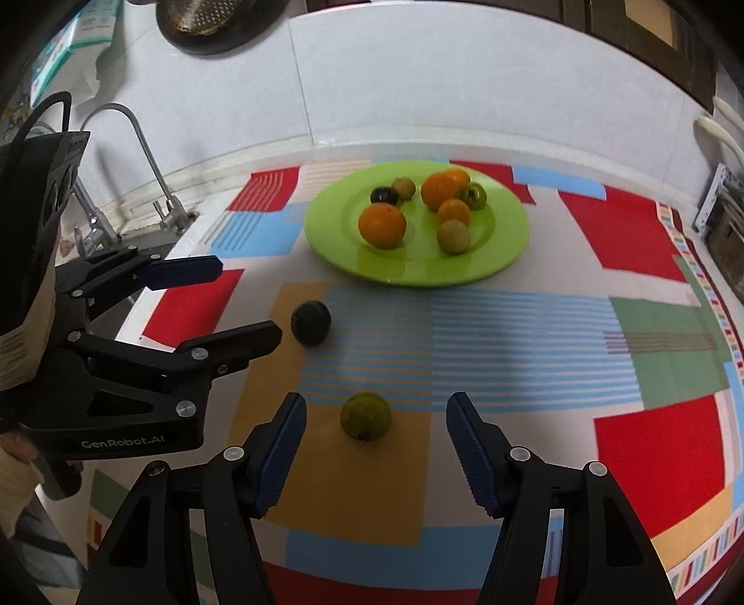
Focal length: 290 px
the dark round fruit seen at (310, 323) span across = 3.0 centimetres
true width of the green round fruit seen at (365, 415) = 2.8 centimetres
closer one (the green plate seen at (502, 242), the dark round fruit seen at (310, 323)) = the dark round fruit
